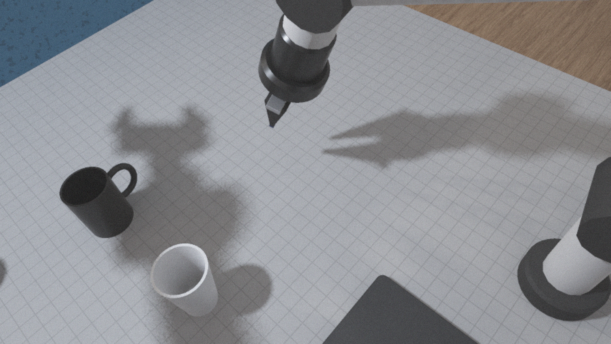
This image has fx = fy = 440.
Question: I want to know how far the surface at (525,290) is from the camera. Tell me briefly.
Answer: Somewhere near 535 mm.

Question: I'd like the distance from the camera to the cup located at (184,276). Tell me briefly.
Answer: Depth: 557 mm.

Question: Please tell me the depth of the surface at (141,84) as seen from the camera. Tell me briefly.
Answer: About 833 mm.

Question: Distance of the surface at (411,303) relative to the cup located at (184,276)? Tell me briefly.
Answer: That's roughly 287 mm.

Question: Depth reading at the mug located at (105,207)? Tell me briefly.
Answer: Depth: 590 mm.

